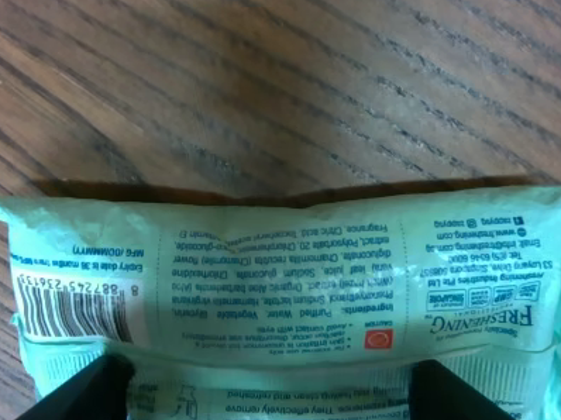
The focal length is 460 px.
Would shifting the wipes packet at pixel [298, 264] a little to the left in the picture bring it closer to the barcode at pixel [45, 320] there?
yes
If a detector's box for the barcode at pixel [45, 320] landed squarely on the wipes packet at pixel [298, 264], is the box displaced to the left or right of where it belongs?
right
